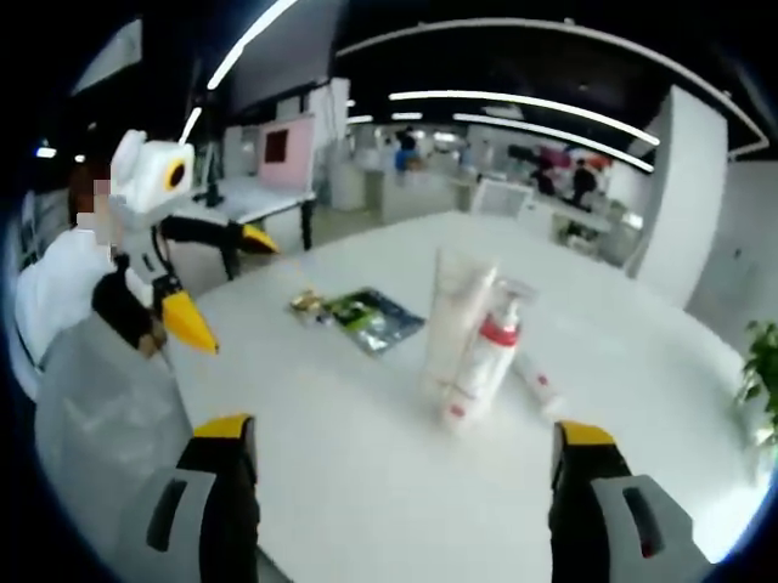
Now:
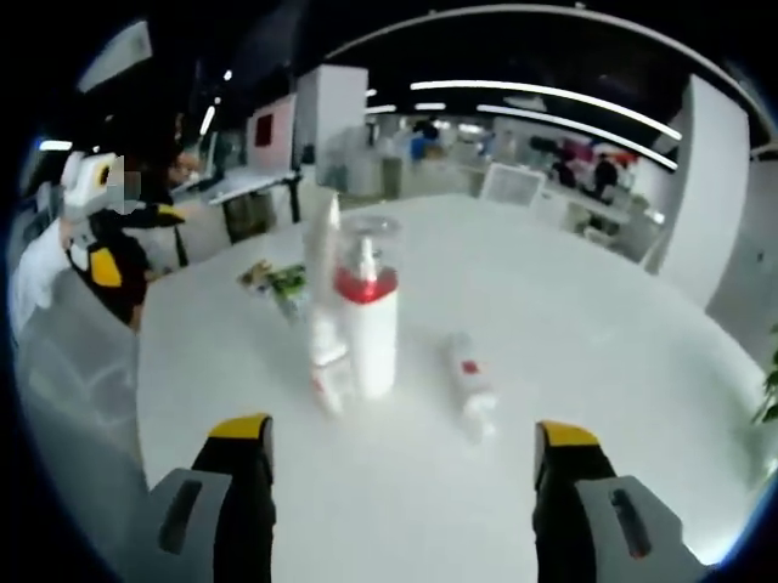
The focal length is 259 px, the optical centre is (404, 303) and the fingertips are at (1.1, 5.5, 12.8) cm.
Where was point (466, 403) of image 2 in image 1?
[545, 407]
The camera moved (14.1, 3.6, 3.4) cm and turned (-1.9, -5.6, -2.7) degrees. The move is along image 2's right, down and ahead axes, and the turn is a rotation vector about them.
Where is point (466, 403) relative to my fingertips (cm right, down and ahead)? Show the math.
In image 1: (545, 407)
Lens distortion: too large to triangulate
Depth by eye ~ 22.4 cm
Right of the camera ~ 5.7 cm
Down from the camera ~ 9.4 cm
From the fingertips = (right, down, depth) - fingertips = (5.7, 9.4, 22.4) - (1.1, 5.5, 12.8) = (4.6, 3.9, 9.6) cm
Between the fingers? no
